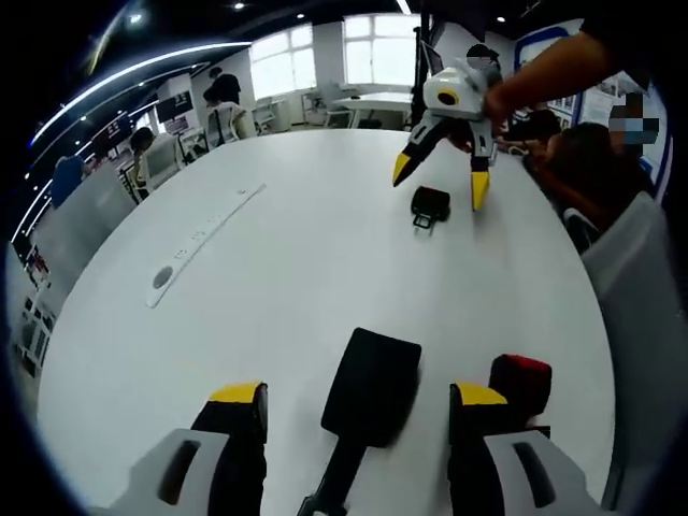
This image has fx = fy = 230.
<question>The point at 511,272 — depth?
[A] 68.0 centimeters [B] 21.6 centimeters [C] 38.4 centimeters</question>
<answer>[B] 21.6 centimeters</answer>
<question>Is the point at 237,362 more distant from the camera than 7 centimeters?
[A] No [B] Yes</question>
<answer>[B] Yes</answer>
<question>I need to know if the point at 206,275 is closer than 10 centimeters to the camera.
[A] Yes [B] No</question>
<answer>[B] No</answer>
<question>depth of the point at 371,147
[A] 33.2 centimeters [B] 49.0 centimeters [C] 72.2 centimeters</question>
<answer>[B] 49.0 centimeters</answer>
